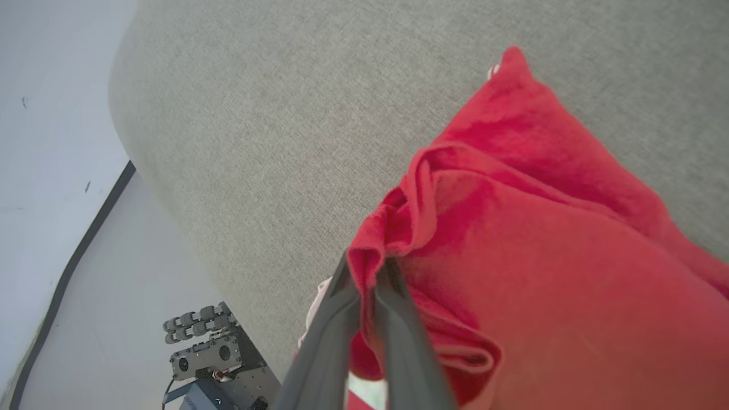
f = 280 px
Which would the camera see as farther away: the spot at pixel <123, 73> or the spot at pixel <200, 76>? -> The spot at pixel <123, 73>
Which would the camera see as farther away: the spot at pixel <308, 20> or the spot at pixel <485, 86>? -> The spot at pixel <308, 20>
Which would the camera see as farther away: the spot at pixel <179, 93> or the spot at pixel <524, 154>? -> The spot at pixel <179, 93>
Could you estimate how far the spot at pixel <435, 156> is from the camera? No need to be exact. -> Approximately 12cm
Taking depth into account, what's the distance between the spot at pixel <524, 154> and the spot at pixel <485, 86>? No need to be exact. -> Approximately 4cm
